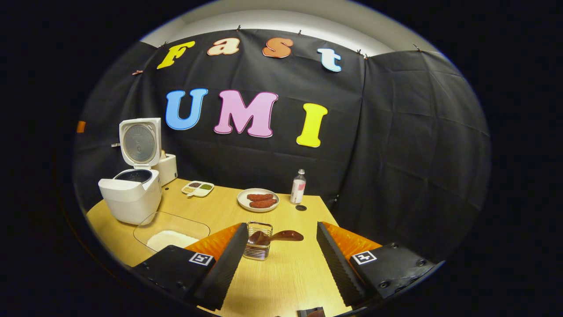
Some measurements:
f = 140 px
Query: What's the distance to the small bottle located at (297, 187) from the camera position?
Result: 25.6 in
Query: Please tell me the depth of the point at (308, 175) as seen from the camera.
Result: 36.8 in
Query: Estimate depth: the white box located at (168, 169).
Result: 24.6 in
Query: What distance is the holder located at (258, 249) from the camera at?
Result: 11.1 in
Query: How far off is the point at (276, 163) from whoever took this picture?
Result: 34.7 in
